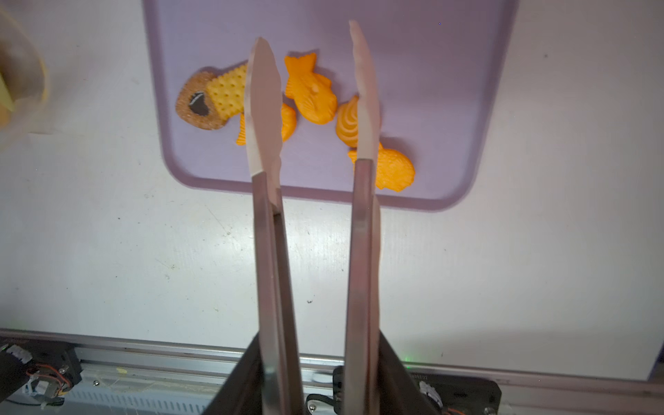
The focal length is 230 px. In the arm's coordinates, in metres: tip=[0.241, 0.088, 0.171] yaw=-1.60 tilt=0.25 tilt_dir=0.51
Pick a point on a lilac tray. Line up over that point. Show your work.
Lilac tray: pixel (431, 71)
Where the gripper would land: (324, 339)
Gap right in the picture: about 0.075 m
Gap up in the picture: about 0.131 m
Picture right, in the arm's axes = (cos(yaw), sin(yaw)) = (cos(-1.60), sin(-1.60)) = (-0.029, -1.000)
Picture up, in the arm's axes = (-sin(yaw), cos(yaw)) = (1.000, -0.029)
Move = gap right * picture right + gap up * picture up = 0.075 * (-0.029, -1.000) + 0.131 * (1.000, -0.029) = (0.129, -0.079) m
New position = tip + move = (0.241, 0.088) + (0.129, -0.079) = (0.370, 0.009) m
Length of the move = sqrt(0.129^2 + (-0.079)^2) = 0.151 m
Lined up before moving (within 0.02 m)? 0.151 >= 0.02, so no
